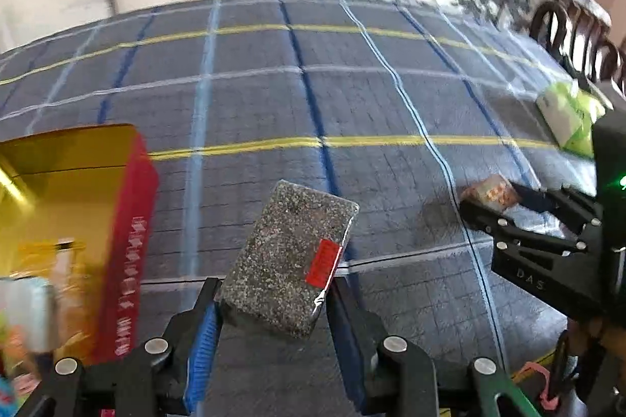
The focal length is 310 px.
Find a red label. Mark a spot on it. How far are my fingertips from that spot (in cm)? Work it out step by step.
Where the fingertips would meet: pixel (275, 288), depth ~ 13.1 cm
Red label: pixel (326, 258), depth ~ 10.6 cm
Ahead = object depth - fingertip depth = 10.6 - 13.1 = -2.5 cm
Right of the fingertips ~ 1.8 cm
Down from the fingertips ~ -1.7 cm
Distance = sqrt(ahead**2 + right**2 + down**2) = sqrt((-2.5)**2 + 1.8**2 + (-1.7)**2) = 3.5 cm
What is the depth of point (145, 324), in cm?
17.2
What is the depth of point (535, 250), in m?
0.14
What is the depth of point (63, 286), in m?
0.16
